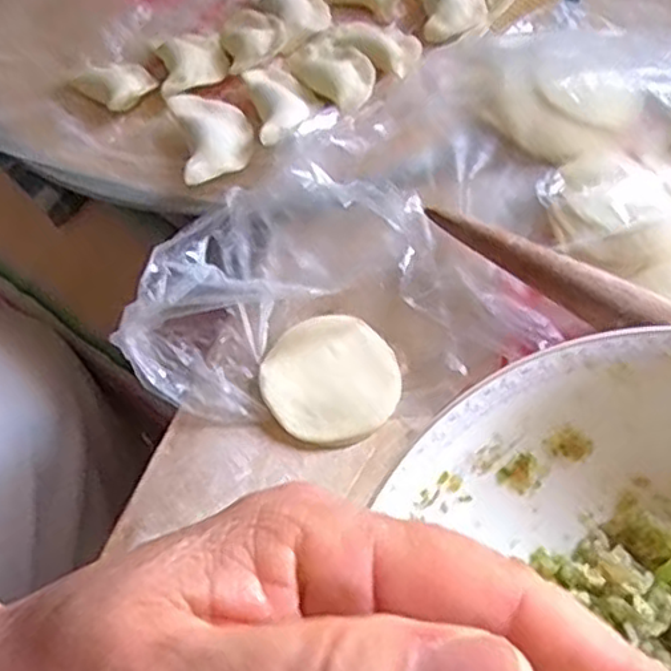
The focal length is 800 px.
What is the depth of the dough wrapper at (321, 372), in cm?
33.3
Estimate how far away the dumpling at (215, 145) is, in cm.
38.9
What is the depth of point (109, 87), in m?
0.40
